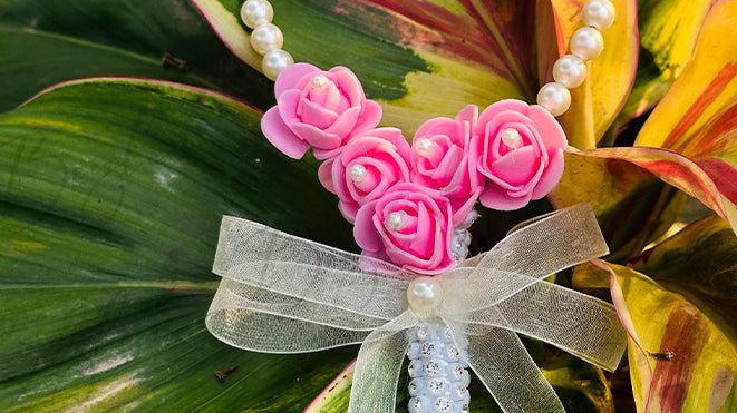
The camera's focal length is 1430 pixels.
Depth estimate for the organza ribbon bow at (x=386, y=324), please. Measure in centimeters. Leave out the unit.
33.4

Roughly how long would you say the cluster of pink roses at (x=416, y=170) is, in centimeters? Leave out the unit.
6.7

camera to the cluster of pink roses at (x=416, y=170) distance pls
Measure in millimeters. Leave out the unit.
326

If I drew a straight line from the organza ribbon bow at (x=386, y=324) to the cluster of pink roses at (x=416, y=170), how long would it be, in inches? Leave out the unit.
1.5

